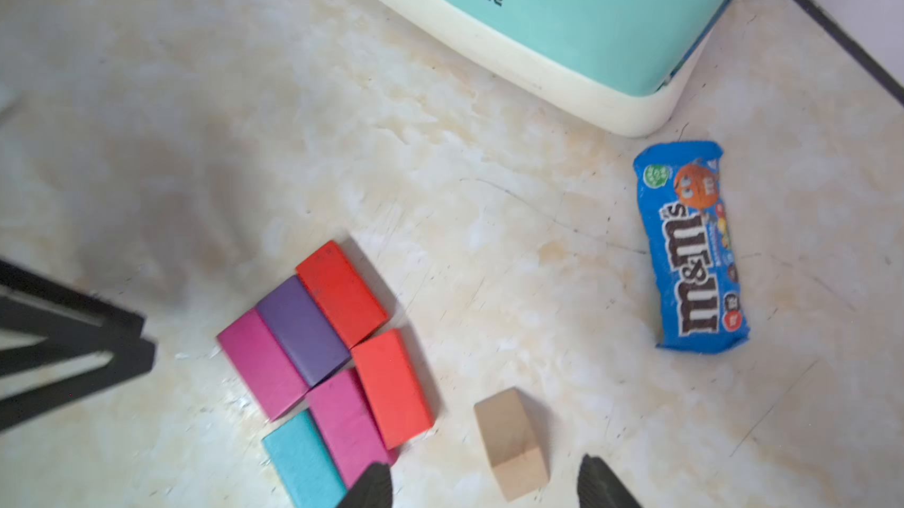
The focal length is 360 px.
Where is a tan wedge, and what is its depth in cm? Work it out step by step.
Position in the image: (513, 443)
Edges: (486, 452), (539, 435)
Apparent size = √((539 - 486)² + (452 - 435)²) = 56 px
Actual size ≈ 3.2 cm
Depth = focal length × actual size / apparent size = 360 × 3.2 / 56 = 20.6 cm
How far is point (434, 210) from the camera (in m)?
0.25
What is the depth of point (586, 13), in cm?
19.1
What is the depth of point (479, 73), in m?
0.26
